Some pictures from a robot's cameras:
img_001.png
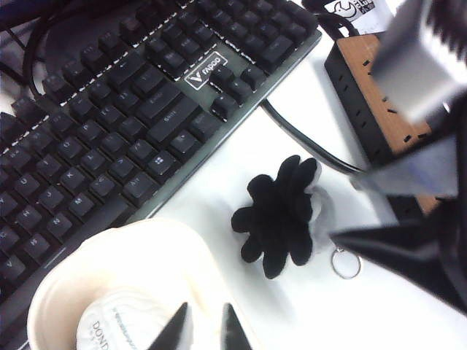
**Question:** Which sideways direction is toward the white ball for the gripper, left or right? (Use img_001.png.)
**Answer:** left

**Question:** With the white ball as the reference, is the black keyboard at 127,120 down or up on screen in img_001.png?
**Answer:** up

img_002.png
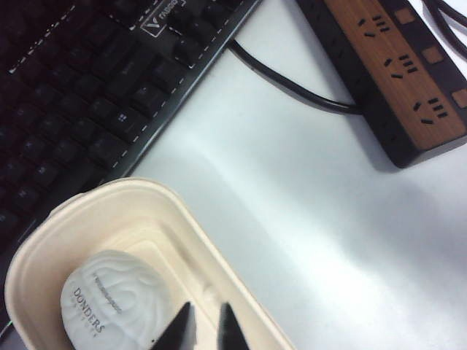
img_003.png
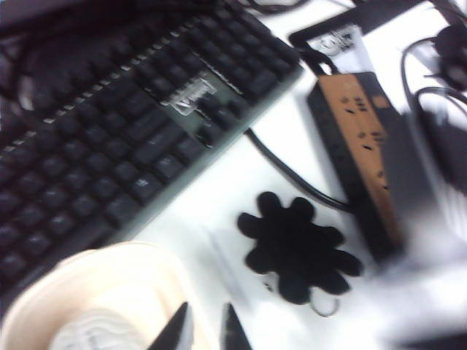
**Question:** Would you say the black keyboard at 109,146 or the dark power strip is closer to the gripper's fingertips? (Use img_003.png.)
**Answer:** black keyboard

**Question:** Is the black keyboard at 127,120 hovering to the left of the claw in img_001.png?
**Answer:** Yes

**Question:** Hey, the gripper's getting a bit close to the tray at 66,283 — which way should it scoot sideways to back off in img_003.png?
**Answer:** right

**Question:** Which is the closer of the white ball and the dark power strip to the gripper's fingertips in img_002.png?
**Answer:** white ball

